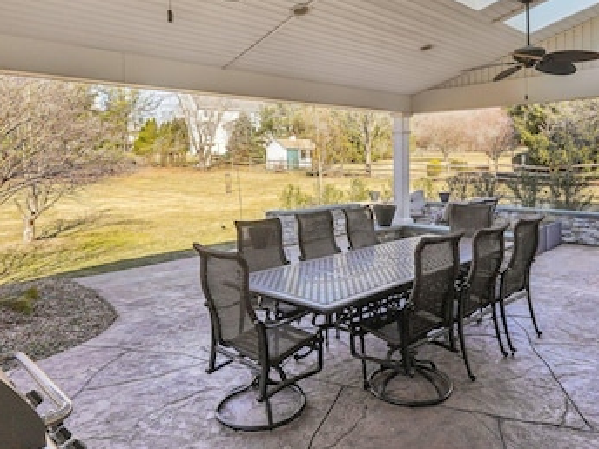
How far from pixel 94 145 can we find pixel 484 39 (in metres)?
5.71

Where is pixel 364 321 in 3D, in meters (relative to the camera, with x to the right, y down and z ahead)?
(0.46, 0.64, 3.31)

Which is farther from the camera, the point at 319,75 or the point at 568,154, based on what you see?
the point at 568,154

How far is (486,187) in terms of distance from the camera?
31.1 feet

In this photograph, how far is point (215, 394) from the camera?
325 centimetres

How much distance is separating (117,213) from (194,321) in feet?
11.6

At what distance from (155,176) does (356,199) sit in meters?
4.18

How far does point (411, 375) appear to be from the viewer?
11.0 feet

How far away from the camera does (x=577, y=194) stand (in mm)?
8262

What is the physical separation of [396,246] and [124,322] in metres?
2.64

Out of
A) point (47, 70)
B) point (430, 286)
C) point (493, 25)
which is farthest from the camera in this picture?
point (493, 25)

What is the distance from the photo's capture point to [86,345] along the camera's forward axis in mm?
4184

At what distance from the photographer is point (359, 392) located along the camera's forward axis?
318cm

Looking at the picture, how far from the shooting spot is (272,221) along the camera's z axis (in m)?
3.89

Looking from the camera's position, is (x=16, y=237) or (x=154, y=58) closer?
(x=154, y=58)

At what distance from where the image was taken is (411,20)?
532cm

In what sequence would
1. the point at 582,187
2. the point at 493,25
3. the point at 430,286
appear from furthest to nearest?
the point at 582,187
the point at 493,25
the point at 430,286

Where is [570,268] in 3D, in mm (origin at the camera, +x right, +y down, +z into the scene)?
(3582, 562, 6072)

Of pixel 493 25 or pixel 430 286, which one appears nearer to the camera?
pixel 430 286

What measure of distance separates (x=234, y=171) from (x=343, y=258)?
5164 millimetres

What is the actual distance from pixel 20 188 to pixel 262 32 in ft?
11.8

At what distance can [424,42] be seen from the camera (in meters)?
6.09

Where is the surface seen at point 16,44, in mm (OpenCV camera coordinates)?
(-2592, -1685, 4386)
